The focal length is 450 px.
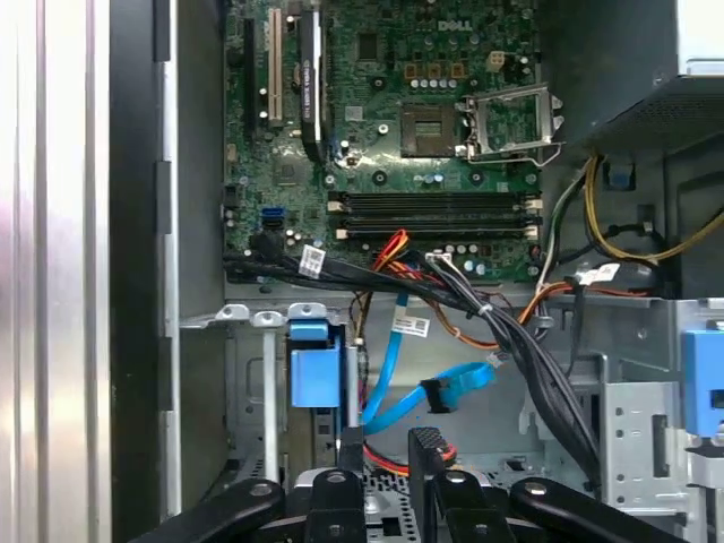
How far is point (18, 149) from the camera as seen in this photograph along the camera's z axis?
0.364 metres

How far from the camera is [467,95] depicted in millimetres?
352

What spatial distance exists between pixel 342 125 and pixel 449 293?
6.28 inches

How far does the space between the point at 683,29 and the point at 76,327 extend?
443 millimetres

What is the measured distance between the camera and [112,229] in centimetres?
18.8

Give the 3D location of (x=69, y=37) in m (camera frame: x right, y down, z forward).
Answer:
(-0.240, -0.197, 0.367)

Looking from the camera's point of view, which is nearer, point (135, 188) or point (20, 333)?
point (135, 188)

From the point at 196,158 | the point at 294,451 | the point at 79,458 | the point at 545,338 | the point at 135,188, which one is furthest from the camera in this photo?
the point at 79,458

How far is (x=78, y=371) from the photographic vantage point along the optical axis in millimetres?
362

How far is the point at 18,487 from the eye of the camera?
35.9 cm

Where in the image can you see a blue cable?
[440,391]

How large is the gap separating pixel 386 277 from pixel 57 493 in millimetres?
326

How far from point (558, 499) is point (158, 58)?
0.714ft

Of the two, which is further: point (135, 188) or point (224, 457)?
point (224, 457)

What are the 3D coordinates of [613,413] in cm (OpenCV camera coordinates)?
(11.6, 6.3, 20.4)

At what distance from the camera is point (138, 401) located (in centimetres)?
18.7

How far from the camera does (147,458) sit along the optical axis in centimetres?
18.7

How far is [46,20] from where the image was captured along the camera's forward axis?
36.7cm
